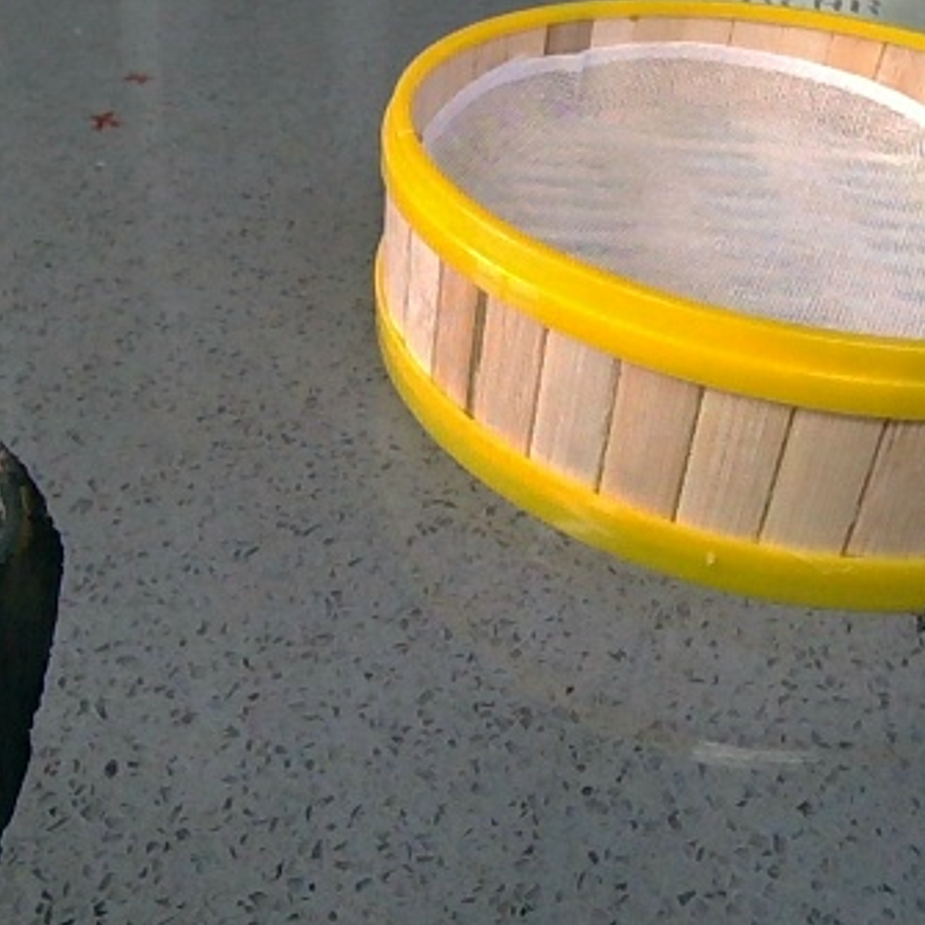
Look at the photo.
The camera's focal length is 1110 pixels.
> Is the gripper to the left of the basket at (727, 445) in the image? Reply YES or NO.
YES
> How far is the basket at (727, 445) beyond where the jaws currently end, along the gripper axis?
About 4.0 inches along the axis.
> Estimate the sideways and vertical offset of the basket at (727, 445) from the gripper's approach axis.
Go 2.2 inches right and 2.6 inches down.
